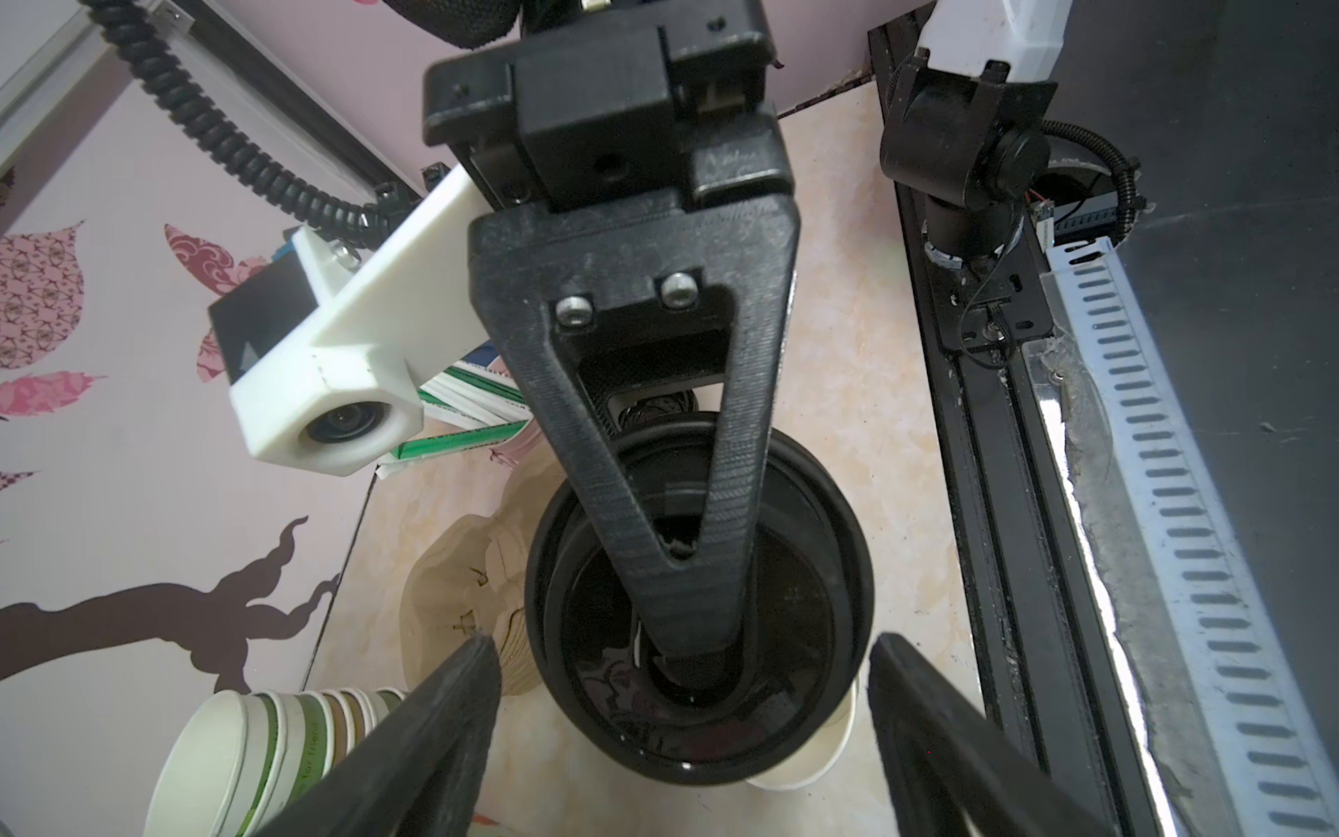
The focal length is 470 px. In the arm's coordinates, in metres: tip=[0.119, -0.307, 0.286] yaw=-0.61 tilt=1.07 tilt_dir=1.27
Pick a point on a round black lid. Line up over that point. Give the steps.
Round black lid: pixel (805, 614)
Spot straight below the gripper: (705, 671)
Gap right in the picture ≈ 0.023 m
Gap up in the picture ≈ 0.010 m
Picture right, in the arm's axes = (cos(yaw), sin(yaw)) = (cos(-0.61), sin(-0.61)) = (0.820, -0.573)
Picture up, in the arm's axes = (-sin(yaw), cos(yaw)) = (0.573, 0.820)
Move = gap right × picture right + gap up × picture up = 0.023 × (0.820, -0.573) + 0.010 × (0.573, 0.820) = (0.025, -0.005) m
New position = tip + move = (0.119, -0.307) + (0.025, -0.005) = (0.144, -0.312) m
Distance to move = √(0.025² + (-0.005)²) = 0.025 m
Lined up before moving (within 0.02 m)? 0.025 ≥ 0.02, so no
